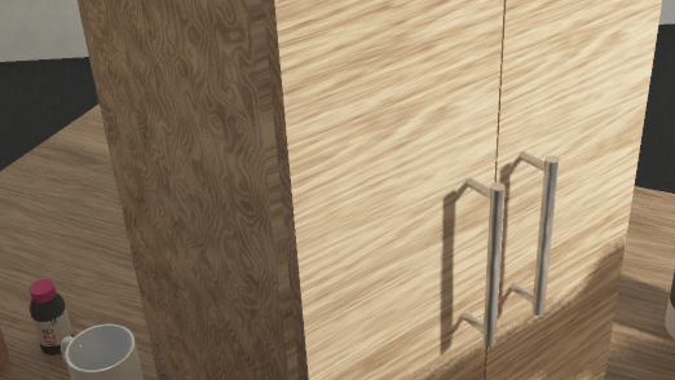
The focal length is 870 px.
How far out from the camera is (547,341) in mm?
869

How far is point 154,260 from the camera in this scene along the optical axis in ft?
2.772

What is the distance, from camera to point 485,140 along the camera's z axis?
67.4cm

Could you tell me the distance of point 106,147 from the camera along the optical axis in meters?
1.533

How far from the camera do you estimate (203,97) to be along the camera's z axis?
60.7 centimetres

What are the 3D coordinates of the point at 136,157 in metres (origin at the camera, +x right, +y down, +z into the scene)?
(-0.182, -0.030, 0.775)

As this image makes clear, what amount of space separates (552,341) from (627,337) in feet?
0.802

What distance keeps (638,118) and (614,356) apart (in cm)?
36.7

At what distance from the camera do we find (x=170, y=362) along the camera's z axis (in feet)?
3.065

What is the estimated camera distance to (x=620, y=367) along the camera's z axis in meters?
1.035

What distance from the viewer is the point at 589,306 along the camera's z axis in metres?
0.892

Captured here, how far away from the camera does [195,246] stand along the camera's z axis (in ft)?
2.404

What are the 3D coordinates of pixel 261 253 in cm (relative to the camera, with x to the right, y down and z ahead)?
(-5.5, 4.6, 62.5)

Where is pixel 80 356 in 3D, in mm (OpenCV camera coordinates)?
(-295, 191, 991)
